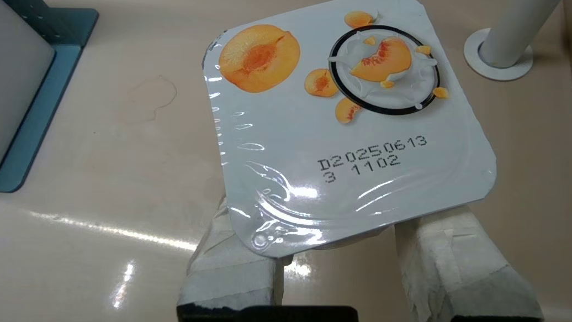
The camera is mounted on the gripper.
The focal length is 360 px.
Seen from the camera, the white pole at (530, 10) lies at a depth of 24.7 cm.
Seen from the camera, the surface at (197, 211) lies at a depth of 27.9 cm.
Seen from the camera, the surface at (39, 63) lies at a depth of 34.2 cm.
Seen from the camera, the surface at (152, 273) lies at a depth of 26.4 cm.
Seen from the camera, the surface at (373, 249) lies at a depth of 25.0 cm.
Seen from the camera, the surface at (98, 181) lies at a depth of 30.1 cm.
